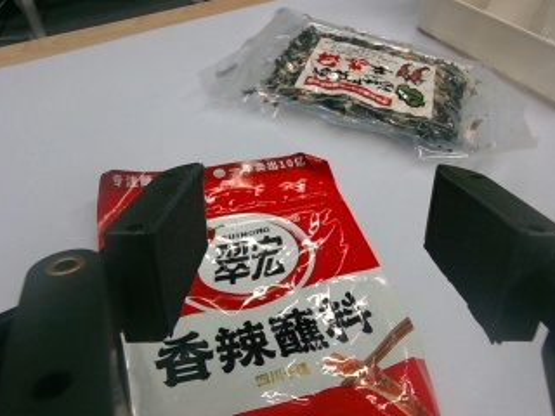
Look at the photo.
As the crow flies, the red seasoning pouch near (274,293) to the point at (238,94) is 177 millimeters.
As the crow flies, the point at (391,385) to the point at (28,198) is 242 millimeters.
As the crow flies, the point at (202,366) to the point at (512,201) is 150 millimeters.
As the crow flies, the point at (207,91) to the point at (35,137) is 131 millimeters.
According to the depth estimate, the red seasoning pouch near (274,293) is 213 millimeters from the camera.
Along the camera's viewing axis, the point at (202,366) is 177 millimeters out.
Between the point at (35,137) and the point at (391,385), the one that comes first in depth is the point at (391,385).
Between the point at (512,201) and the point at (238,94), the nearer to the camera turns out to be the point at (512,201).
